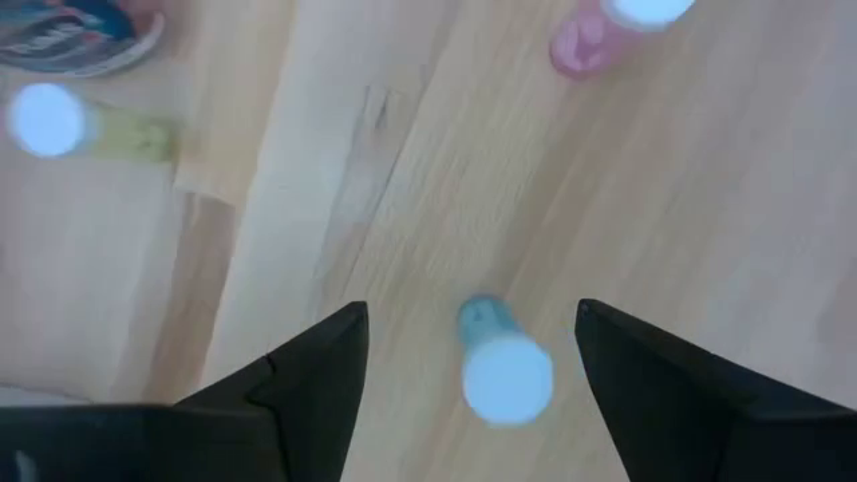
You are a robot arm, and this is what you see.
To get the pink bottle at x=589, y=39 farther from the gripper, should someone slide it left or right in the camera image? right
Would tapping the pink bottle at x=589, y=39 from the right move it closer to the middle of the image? yes
